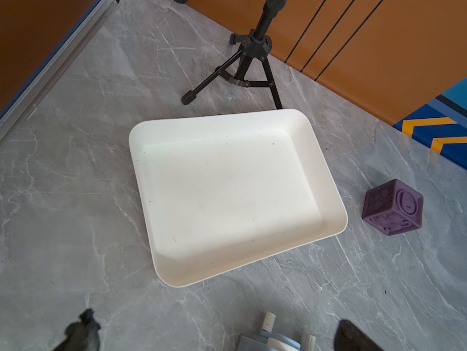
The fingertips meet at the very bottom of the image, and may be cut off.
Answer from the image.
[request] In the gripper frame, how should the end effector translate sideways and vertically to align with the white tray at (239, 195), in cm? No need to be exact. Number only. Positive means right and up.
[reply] [+3, -7]
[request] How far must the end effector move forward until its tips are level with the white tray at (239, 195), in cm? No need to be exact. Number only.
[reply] 25
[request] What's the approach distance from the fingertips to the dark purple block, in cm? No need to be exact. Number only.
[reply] 25
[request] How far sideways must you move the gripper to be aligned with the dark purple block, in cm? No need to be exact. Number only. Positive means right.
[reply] +26
